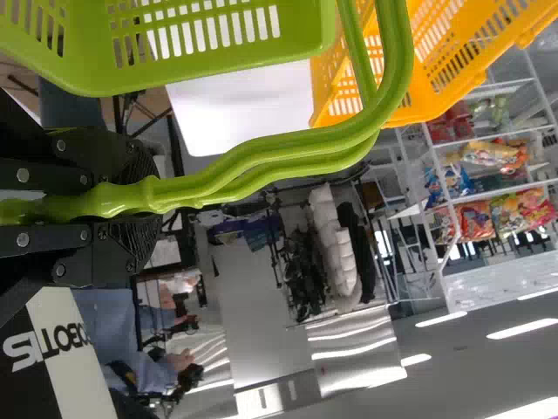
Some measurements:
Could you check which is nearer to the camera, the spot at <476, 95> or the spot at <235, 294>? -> the spot at <476, 95>
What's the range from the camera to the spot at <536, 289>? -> approx. 1.77m
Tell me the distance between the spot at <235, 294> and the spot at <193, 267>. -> approx. 3.44m
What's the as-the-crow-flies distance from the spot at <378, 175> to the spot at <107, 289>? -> approx. 3.57m
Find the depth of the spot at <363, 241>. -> approx. 3.60m
